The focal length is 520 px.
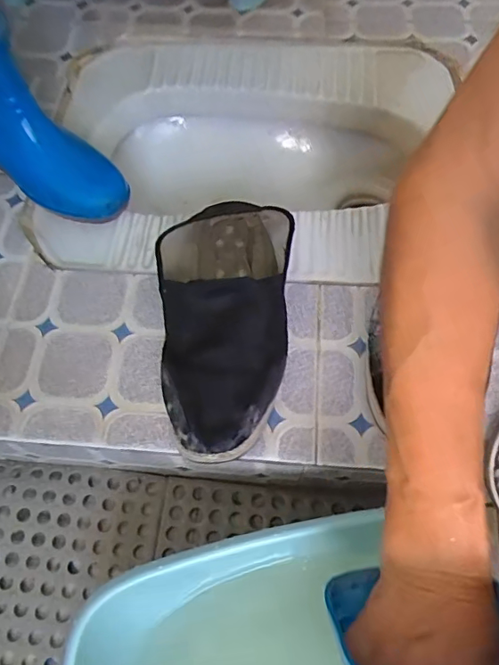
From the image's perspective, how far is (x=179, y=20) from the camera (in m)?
0.780

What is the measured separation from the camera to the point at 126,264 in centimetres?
56.5

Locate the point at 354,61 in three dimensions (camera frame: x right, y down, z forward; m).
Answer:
(0.140, -0.362, 0.692)

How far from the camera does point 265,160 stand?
0.755 metres

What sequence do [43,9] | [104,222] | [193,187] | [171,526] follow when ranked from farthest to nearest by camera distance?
[43,9]
[193,187]
[104,222]
[171,526]

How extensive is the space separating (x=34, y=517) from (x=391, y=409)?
15.32 inches

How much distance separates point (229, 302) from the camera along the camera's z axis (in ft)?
1.470

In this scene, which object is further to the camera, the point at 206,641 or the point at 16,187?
the point at 16,187

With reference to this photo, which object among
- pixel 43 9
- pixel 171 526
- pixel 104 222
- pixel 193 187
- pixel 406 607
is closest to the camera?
pixel 406 607

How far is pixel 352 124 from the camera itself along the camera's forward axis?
0.698 metres

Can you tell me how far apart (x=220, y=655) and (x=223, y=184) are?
59.7 cm

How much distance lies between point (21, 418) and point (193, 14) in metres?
0.654

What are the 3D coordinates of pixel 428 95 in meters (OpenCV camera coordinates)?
(0.224, -0.297, 0.650)

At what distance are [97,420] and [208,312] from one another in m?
0.141

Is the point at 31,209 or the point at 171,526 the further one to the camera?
the point at 31,209

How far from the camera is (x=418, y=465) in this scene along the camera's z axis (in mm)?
292

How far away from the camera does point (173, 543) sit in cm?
50.4

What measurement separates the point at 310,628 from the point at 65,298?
385 mm

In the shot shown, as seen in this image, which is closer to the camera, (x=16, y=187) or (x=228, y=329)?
(x=228, y=329)

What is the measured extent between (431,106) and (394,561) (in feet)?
1.861

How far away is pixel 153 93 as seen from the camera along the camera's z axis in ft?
2.293

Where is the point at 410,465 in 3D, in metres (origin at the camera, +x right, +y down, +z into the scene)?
(0.092, 0.076, 0.295)

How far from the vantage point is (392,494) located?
0.988ft
